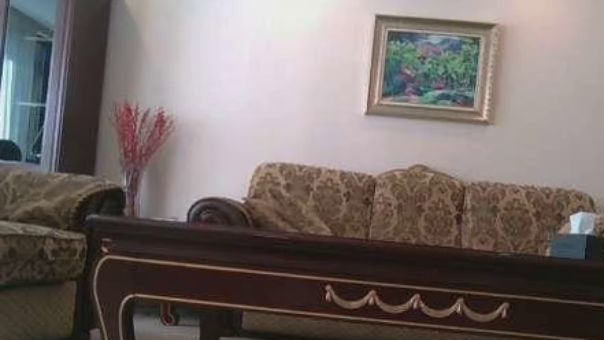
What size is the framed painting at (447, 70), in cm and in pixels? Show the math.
Physical size: about 76.3 cm
Edges: (371, 64), (491, 74)
Size in the image = sqrt((491 - 371)^2 + (74 - 64)^2) = 120 px
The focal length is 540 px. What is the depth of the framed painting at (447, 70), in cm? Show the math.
Depth = focal length * physical size / size in the image = 540 * 76.3 / 120 = 343.4 cm
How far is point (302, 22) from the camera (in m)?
3.47
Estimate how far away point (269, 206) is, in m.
2.69
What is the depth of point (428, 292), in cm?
131.3
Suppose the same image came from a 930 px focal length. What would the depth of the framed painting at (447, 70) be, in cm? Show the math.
Depth = focal length * physical size / size in the image = 930 * 76.3 / 120 = 591.3 cm
